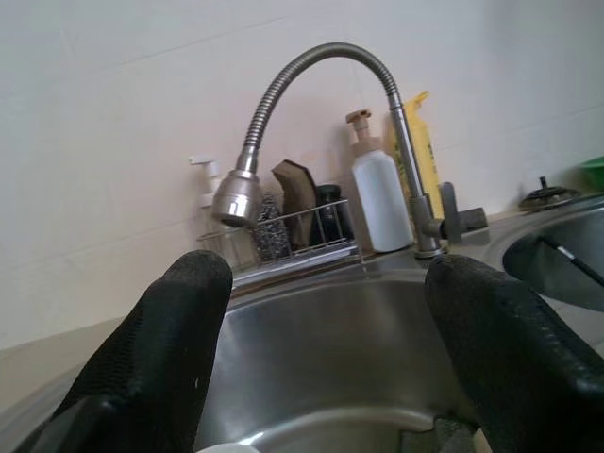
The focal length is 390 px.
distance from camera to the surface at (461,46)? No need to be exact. Approximately 21 in.
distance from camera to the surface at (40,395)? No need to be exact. Approximately 14 in.
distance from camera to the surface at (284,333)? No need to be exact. Approximately 18 in.
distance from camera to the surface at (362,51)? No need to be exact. Approximately 16 in.
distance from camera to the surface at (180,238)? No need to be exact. Approximately 22 in.
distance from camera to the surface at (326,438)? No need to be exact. Approximately 17 in.
